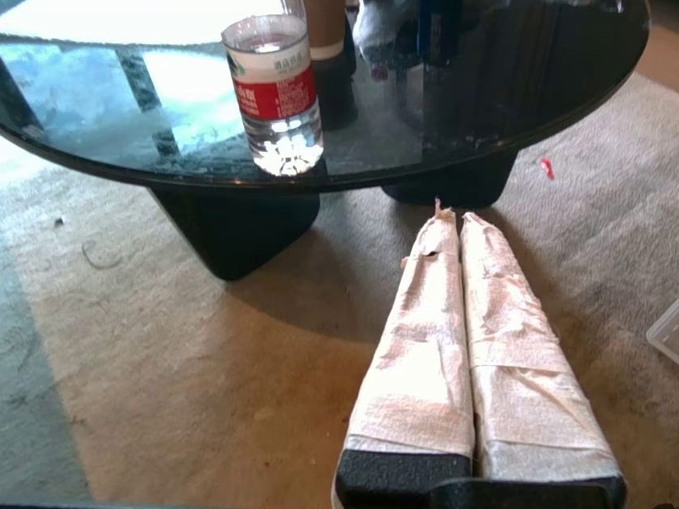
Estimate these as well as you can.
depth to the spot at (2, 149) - 130.6 cm
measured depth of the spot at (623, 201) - 101.9 cm
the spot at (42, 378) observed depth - 87.8 cm
